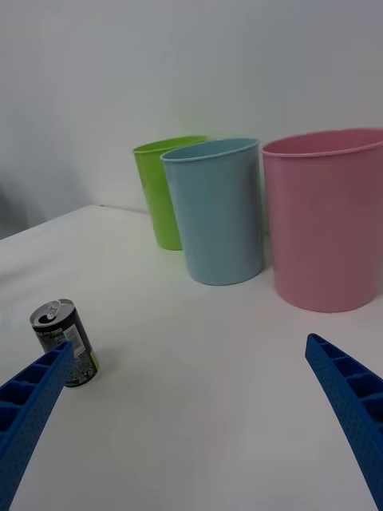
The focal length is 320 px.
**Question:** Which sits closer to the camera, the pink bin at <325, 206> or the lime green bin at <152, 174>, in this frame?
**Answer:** I'd say the pink bin.

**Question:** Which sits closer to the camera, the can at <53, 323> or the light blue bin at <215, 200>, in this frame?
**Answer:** I'd say the can.

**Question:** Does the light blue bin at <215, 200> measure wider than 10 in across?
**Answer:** No

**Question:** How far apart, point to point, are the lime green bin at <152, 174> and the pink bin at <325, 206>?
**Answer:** approx 14.7 in

